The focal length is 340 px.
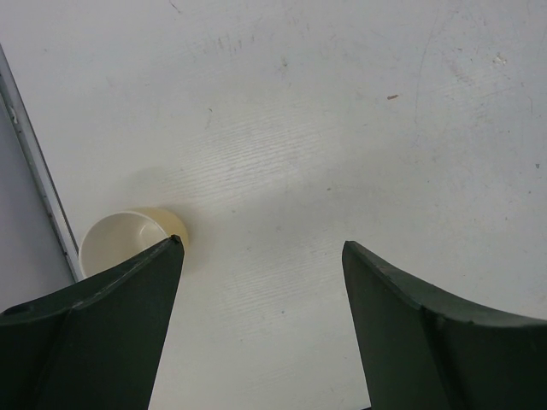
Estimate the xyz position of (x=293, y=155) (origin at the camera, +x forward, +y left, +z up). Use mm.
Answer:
(375, -24, 59)

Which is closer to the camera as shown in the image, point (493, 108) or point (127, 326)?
point (127, 326)

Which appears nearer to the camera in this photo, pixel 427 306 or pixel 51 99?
pixel 427 306

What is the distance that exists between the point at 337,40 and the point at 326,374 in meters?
0.38

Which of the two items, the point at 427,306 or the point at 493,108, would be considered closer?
the point at 427,306

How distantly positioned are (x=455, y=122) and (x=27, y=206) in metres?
0.49

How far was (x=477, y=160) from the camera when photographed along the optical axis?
378 mm

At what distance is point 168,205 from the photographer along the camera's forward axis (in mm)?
379

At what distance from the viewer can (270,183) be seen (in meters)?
0.38

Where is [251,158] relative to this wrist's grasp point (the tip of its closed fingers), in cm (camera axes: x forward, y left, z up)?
(22.6, 1.7, 7.3)

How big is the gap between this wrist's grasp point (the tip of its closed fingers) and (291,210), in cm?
23.4

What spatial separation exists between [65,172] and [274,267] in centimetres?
26.0

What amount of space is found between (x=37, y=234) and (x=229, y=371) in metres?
0.27

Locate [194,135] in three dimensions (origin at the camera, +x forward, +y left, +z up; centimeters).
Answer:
(37.2, 8.6, 8.1)

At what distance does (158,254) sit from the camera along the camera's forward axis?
0.12 m

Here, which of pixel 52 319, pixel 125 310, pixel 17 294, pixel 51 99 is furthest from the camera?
pixel 51 99

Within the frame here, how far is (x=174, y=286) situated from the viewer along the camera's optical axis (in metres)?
0.14

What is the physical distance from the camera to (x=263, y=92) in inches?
14.52

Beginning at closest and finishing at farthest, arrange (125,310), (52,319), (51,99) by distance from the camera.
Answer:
(52,319) → (125,310) → (51,99)

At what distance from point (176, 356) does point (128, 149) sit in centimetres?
24.7

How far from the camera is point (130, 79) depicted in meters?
0.37

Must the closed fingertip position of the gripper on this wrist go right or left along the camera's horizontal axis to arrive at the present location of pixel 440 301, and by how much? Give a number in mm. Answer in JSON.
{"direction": "right", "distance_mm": 46}

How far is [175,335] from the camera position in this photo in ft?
1.29

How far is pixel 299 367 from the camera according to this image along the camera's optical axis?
0.40 metres

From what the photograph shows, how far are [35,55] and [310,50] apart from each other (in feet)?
0.99

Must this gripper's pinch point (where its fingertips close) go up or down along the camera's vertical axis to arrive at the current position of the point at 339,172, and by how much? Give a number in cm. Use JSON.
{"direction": "up", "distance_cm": 5.8}

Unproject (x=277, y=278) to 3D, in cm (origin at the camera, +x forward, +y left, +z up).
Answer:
(38.8, -0.6, -8.1)
